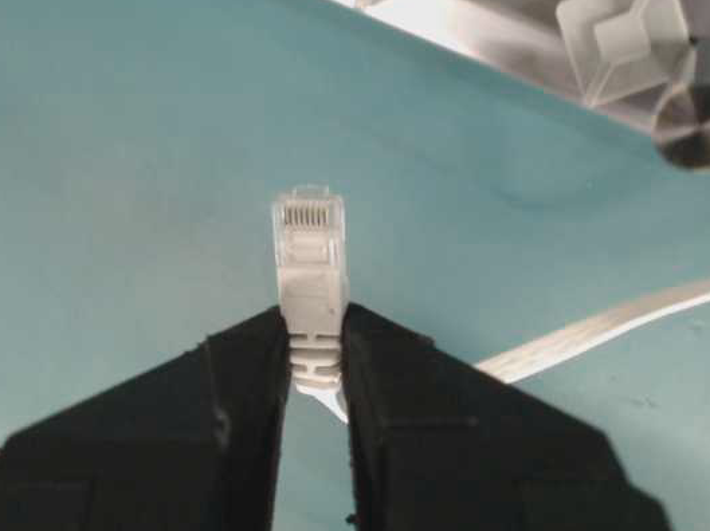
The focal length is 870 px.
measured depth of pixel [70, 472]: 7.8 centimetres.
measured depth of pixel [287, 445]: 26.0 centimetres.
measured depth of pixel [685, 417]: 21.1 centimetres.
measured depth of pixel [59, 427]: 8.6 centimetres.
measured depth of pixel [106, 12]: 23.9 centimetres.
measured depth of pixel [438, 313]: 22.7 centimetres.
